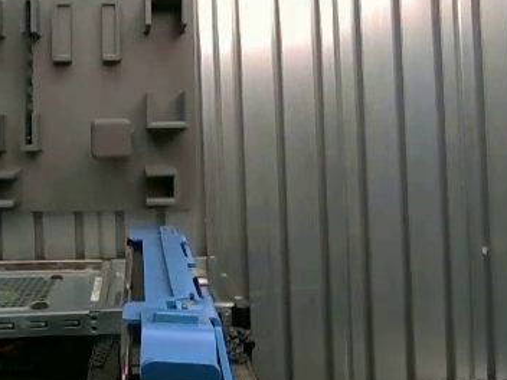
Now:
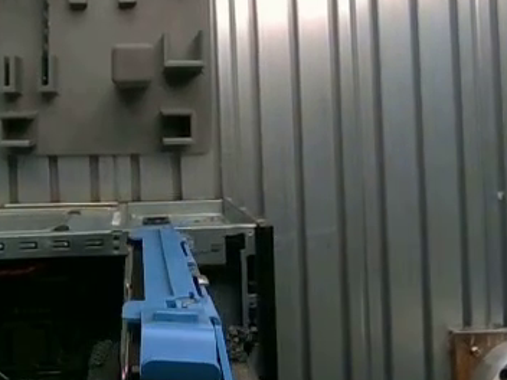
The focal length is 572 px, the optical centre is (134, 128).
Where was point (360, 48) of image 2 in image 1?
[345, 105]
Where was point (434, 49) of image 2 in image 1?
[419, 105]
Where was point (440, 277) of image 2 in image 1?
[423, 332]
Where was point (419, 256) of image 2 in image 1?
[403, 312]
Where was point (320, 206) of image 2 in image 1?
[304, 262]
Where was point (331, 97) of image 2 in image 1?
[316, 153]
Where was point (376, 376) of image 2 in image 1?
out of view
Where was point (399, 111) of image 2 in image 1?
[384, 167]
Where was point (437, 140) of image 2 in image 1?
[421, 196]
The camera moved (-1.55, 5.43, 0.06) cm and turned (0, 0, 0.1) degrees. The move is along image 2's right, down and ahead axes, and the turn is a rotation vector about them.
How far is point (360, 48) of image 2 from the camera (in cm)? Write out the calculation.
In image 1: (345, 105)
Lens distortion: small
With the camera's turn undone = (345, 105) rotated by (0, 0, -0.1) degrees = (345, 105)
Shift in y = 105 - 48 = 57 px
Pixels from centre = 105 - 128 = -23 px
Depth = (focal length × move down - pixels from centre × move ahead) / shift = (572 × 5.43 - (-23) × 0.06) / 57 = (3105.96 - (-1.38)) / 57 = 3107.34 / 57 = 54.5 cm
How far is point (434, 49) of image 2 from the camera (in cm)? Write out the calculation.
In image 1: (419, 105)
Lens distortion: small
With the camera's turn undone = (419, 105) rotated by (0, 0, -0.1) degrees = (419, 105)
Shift in y = 105 - 49 = 56 px
Pixels from centre = 105 - 128 = -23 px
Depth = (focal length × move down - pixels from centre × move ahead) / shift = (572 × 5.43 - (-23) × 0.06) / 56 = (3105.96 - (-1.38)) / 56 = 3107.34 / 56 = 55.5 cm
